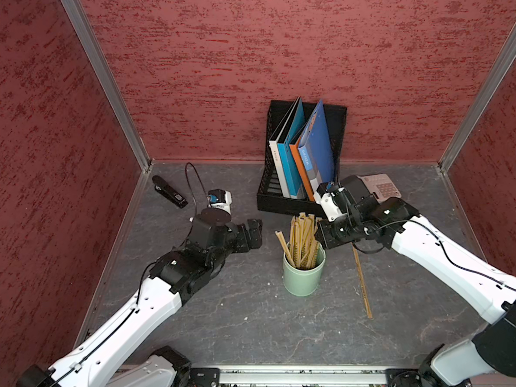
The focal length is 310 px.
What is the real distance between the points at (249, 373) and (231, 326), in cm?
12.2
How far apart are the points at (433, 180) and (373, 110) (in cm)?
36.6
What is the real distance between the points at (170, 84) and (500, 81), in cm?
102.7
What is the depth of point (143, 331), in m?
0.473
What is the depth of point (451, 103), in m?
1.058
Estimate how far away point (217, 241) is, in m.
0.583
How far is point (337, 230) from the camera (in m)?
0.678
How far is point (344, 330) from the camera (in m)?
0.845
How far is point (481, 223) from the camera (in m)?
1.056
